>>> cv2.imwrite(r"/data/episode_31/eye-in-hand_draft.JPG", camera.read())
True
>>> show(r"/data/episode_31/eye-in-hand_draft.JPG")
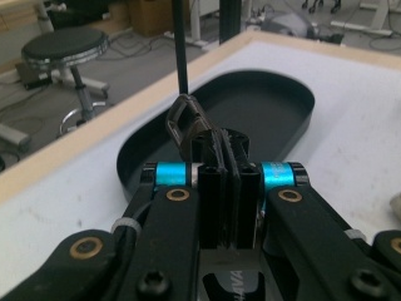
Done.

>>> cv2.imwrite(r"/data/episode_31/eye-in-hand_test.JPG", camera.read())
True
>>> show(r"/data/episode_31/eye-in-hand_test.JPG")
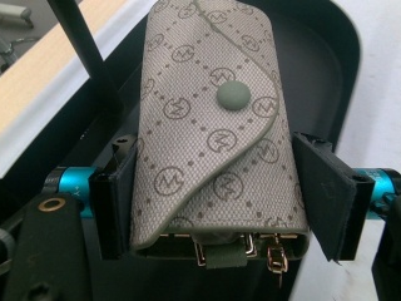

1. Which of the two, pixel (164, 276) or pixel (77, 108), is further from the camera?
pixel (77, 108)
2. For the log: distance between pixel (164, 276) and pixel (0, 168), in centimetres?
14.0
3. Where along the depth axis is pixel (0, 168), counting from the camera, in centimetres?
18.6
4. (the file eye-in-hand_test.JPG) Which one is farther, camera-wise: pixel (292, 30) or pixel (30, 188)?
pixel (292, 30)
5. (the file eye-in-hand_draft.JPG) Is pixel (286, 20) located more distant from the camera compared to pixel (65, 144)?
Yes.
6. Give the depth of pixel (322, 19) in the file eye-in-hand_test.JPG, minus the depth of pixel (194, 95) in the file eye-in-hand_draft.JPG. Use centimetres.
-17.5
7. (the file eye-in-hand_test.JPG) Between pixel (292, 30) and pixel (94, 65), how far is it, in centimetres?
15.5
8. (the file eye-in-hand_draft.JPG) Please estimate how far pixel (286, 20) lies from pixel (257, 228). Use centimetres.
204.4
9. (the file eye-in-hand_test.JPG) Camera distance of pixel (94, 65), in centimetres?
15.9
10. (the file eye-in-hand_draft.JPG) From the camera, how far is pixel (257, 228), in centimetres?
8.6
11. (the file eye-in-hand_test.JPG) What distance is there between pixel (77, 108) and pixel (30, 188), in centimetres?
5.3
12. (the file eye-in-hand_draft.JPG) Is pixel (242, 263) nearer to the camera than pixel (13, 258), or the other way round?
pixel (242, 263)
